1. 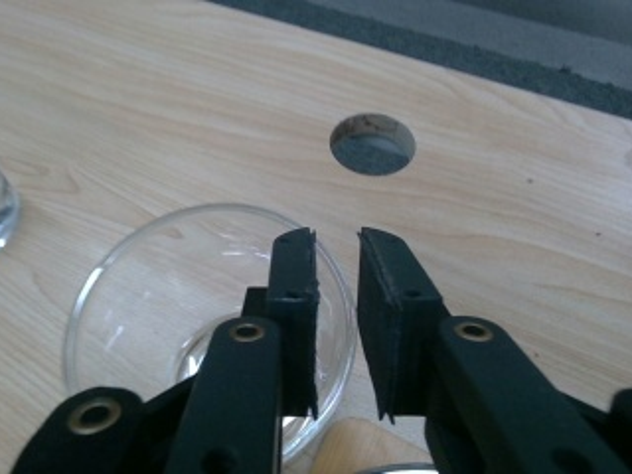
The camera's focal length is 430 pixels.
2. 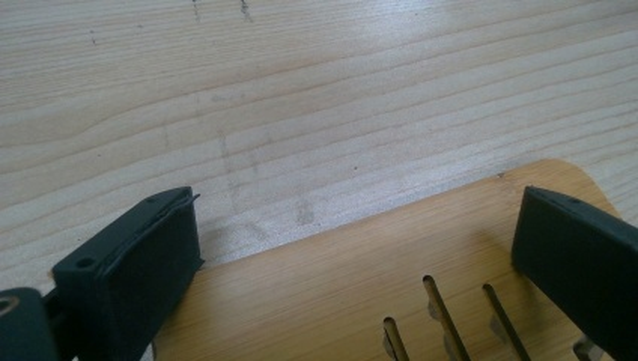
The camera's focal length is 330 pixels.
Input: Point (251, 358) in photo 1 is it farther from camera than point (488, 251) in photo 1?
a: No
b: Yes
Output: a: No
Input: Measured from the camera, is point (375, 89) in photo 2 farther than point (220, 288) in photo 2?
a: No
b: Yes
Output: b: Yes
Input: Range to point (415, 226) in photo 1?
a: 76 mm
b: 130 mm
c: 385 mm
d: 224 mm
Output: d: 224 mm
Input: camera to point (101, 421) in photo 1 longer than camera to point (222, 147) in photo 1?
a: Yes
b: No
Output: b: No
